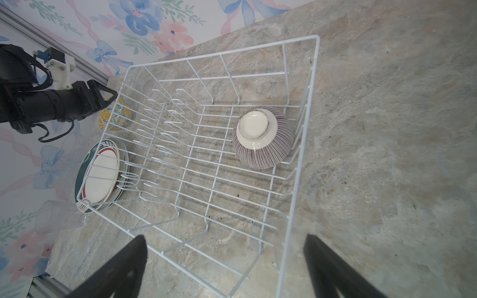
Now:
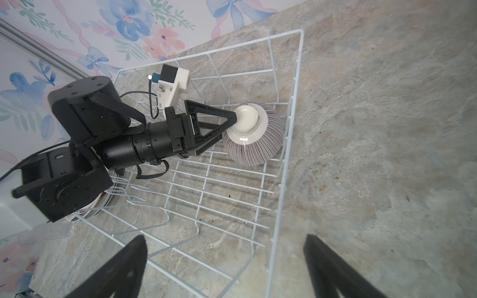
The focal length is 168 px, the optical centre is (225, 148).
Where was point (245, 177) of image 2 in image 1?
[254, 178]
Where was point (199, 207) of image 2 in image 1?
[209, 205]
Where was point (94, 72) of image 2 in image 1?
[102, 65]
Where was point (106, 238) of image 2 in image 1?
[118, 230]
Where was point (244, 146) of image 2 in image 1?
[254, 151]
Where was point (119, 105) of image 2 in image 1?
moved
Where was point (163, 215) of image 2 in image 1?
[173, 210]
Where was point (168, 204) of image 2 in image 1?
[178, 200]
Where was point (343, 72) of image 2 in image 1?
[356, 76]
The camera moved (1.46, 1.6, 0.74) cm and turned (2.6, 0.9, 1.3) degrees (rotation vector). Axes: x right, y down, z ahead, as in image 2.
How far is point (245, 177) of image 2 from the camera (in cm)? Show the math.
Match in image 1: (254, 178)
Lens distortion: small
Without the rotation = (254, 178) rotated by (-2.6, -0.9, -1.3) degrees = (252, 185)
Disparity in y = 185 - 177 = 8 px, too small to triangulate
Depth ≈ 31.9 cm
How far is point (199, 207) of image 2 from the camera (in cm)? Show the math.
Match in image 1: (209, 205)
Lens distortion: small
Without the rotation = (209, 205) rotated by (-2.6, -0.9, -1.3) degrees = (207, 214)
Disparity in x = 207 - 199 = 8 px, too small to triangulate
Depth ≈ 33.2 cm
